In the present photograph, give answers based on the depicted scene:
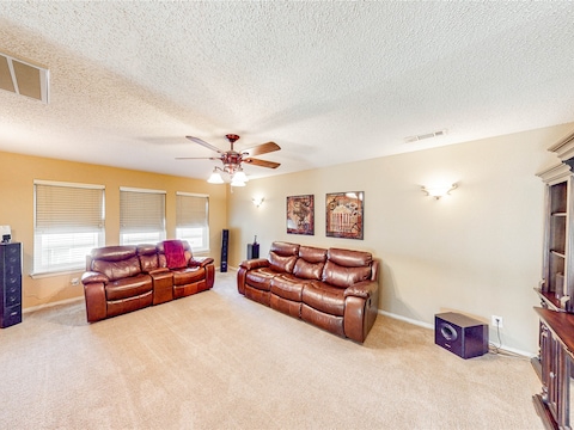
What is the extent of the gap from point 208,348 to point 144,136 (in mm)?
2525

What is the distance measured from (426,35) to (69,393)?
11.5 ft

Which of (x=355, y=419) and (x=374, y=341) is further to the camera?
(x=374, y=341)

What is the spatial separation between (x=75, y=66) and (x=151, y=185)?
3.70m

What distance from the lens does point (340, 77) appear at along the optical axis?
5.42 ft

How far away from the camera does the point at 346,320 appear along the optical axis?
9.61 ft

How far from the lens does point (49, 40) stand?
1.13m

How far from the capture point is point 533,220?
9.23 ft

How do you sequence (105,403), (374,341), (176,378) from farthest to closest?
1. (374,341)
2. (176,378)
3. (105,403)

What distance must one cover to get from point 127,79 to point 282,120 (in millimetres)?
1308

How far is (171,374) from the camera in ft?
6.98

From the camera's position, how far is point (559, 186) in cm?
252

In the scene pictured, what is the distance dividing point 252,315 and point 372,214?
2394 mm

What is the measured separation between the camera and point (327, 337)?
3010 millimetres

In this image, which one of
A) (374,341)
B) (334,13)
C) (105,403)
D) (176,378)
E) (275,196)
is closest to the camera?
(334,13)

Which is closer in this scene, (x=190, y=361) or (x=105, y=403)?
(x=105, y=403)

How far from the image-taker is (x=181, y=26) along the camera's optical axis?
44.4 inches

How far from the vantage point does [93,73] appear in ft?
4.71

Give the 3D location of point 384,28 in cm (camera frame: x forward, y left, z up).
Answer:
(125, -46, 92)

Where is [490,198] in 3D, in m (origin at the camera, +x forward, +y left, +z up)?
(3.04, -2.27, 0.18)

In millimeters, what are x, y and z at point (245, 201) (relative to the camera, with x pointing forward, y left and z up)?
(5845, 1090, 336)

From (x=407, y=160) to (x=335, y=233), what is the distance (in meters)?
1.56

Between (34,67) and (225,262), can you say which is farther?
(225,262)
